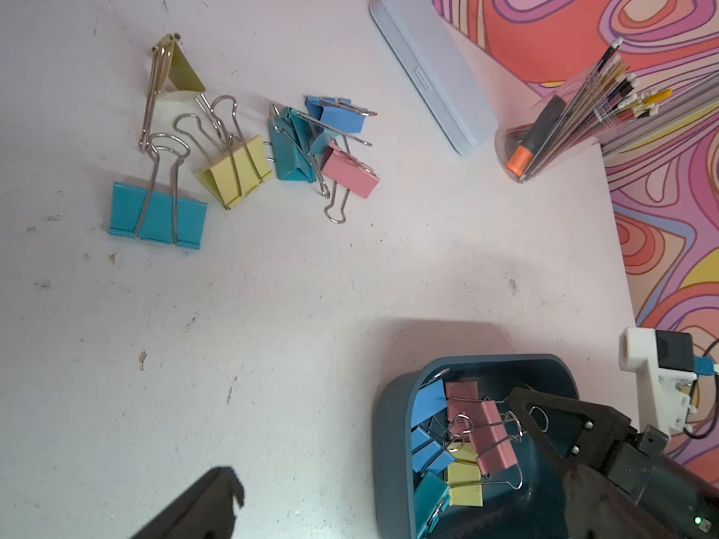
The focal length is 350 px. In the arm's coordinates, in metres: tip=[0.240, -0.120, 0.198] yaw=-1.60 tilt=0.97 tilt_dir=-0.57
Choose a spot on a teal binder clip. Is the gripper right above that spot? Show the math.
Teal binder clip: pixel (160, 217)
Going straight down, the gripper lands at: (231, 444)
Offset right in the picture ≈ -0.066 m
Offset up in the picture ≈ 0.133 m
Picture right, in the arm's axes = (cos(yaw), sin(yaw)) = (cos(-1.60), sin(-1.60)) = (-0.029, -1.000)
Picture up, in the arm's axes = (-sin(yaw), cos(yaw)) = (1.000, -0.029)
Move = offset right × picture right + offset up × picture up = -0.066 × (-0.029, -1.000) + 0.133 × (1.000, -0.029) = (0.135, 0.062) m
Target = tip + move = (0.240, -0.120) + (0.135, 0.062) = (0.375, -0.058) m
Distance to move = √(0.135² + 0.062²) = 0.149 m
Lined up (within 0.02 m)? 0.149 ≥ 0.02, so no
